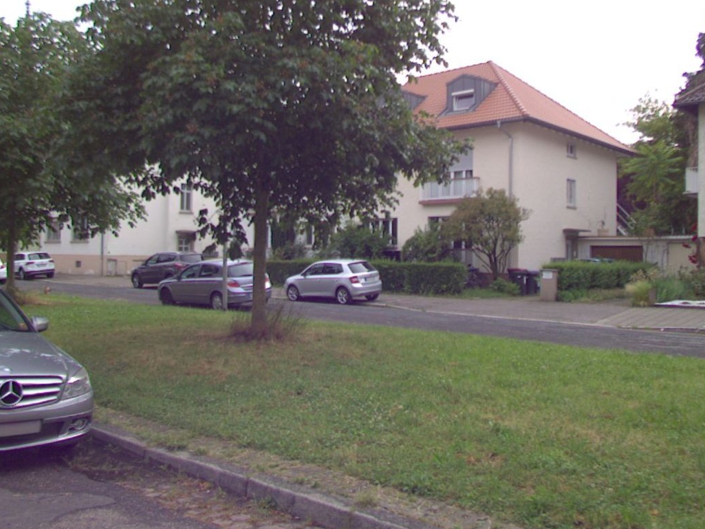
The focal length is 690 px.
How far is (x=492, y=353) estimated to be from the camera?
1036cm

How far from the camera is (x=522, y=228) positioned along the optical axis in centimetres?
2851

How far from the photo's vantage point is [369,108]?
9117 mm

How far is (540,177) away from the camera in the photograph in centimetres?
2967

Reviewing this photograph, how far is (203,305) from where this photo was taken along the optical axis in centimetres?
2000

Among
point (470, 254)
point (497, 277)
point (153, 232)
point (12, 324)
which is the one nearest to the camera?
point (12, 324)

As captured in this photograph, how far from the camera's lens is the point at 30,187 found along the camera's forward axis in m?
18.8

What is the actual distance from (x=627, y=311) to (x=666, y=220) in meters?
23.7

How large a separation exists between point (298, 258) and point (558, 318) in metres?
18.2

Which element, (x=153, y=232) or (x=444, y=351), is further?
(x=153, y=232)

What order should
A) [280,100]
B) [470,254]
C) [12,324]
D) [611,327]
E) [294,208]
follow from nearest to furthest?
[12,324]
[280,100]
[294,208]
[611,327]
[470,254]

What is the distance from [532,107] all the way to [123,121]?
971 inches

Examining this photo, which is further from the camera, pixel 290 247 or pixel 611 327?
pixel 290 247

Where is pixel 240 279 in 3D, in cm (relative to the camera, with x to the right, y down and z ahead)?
(-317, 40, 1944)

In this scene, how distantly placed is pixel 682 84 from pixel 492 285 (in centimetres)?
1799

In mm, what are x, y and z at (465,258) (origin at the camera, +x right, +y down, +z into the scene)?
(4860, -279, 29536)

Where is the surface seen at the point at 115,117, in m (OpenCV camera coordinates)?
(-3.20, -1.94, 9.21)

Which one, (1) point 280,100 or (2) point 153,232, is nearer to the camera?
(1) point 280,100

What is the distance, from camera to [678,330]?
17.1m

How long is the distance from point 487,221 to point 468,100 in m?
8.52

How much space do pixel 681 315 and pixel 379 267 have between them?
11.4 meters

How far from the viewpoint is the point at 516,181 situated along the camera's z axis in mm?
28245

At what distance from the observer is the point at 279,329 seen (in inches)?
432
